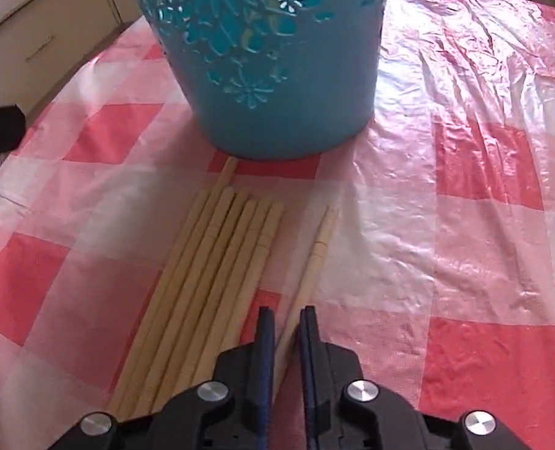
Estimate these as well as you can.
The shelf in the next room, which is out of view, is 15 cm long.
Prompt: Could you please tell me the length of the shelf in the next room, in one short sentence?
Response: The shelf is 15 cm long.

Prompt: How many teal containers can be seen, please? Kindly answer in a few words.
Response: One container

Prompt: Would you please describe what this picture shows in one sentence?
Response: A black gripper is positioned around a thin wooden stick, with more sticks lying beside it on a red-and-white checked tablecloth and a teal container with a floral pattern behind them.

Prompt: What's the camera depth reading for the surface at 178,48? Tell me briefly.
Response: 13.9cm.

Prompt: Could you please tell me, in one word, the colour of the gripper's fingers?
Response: Black

